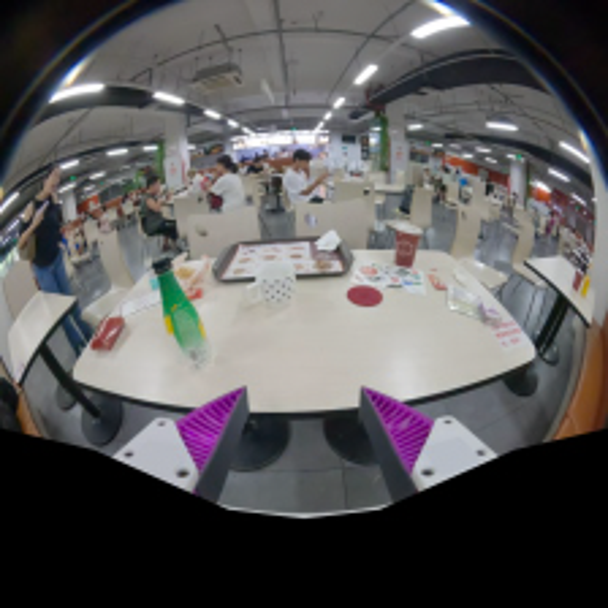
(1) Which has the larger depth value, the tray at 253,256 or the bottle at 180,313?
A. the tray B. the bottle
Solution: A.
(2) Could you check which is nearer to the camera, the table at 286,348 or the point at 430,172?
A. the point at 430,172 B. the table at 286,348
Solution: B.
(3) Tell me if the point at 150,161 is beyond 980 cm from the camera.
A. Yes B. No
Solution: B.
